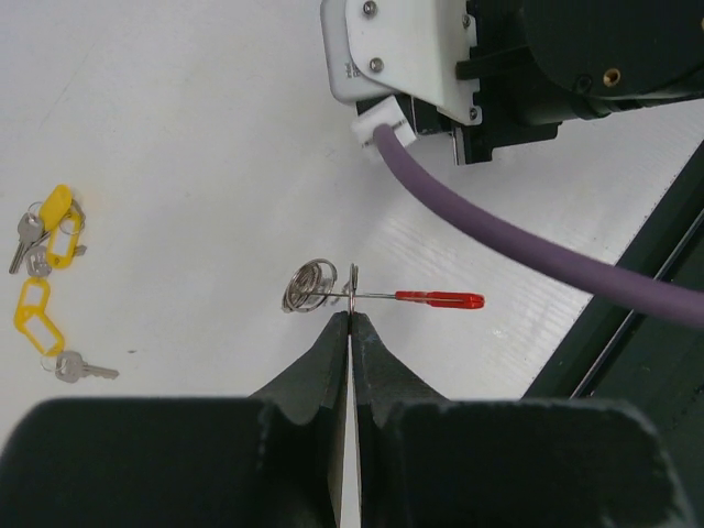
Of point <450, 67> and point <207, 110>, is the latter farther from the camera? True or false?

true

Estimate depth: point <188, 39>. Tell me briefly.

Estimated at 0.346 m.

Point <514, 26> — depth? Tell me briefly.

0.189 m or so.

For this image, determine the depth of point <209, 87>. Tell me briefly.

Point <209, 87> sits about 0.344 m away.

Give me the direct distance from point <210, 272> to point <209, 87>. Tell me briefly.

About 0.148 m.

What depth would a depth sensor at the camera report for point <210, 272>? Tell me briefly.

Looks like 0.342 m.

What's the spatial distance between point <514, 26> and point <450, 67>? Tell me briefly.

Roughly 0.044 m.

